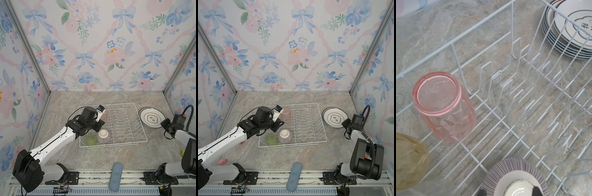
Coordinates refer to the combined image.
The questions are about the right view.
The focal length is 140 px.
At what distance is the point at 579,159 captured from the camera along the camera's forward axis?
0.267 metres

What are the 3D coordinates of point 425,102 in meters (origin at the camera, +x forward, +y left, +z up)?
(0.195, 0.087, -0.007)

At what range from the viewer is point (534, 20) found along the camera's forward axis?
44.6 centimetres

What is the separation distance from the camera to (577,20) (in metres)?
0.417

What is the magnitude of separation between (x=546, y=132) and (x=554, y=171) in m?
0.075

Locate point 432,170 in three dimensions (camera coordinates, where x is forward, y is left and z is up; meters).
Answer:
(0.247, 0.105, -0.117)

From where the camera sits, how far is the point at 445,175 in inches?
10.16

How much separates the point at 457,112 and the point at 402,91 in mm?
196

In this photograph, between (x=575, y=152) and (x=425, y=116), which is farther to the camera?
(x=575, y=152)

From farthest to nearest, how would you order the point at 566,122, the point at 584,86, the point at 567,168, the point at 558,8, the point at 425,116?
1. the point at 558,8
2. the point at 584,86
3. the point at 566,122
4. the point at 567,168
5. the point at 425,116

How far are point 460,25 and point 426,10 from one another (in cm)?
10.7

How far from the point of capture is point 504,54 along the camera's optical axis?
0.386 metres

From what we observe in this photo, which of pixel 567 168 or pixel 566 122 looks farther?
pixel 566 122

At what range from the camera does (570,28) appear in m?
0.390

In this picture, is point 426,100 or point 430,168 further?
point 430,168

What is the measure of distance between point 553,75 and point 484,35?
0.210 metres

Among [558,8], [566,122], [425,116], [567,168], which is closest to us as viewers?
[425,116]

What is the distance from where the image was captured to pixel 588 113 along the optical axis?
0.315 m

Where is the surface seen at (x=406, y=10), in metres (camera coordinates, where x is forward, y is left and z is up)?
(0.455, 0.241, 0.225)

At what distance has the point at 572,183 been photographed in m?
0.251

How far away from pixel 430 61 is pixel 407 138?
20.5 centimetres

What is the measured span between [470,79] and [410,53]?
16.0 centimetres

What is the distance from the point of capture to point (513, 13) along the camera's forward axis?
457mm
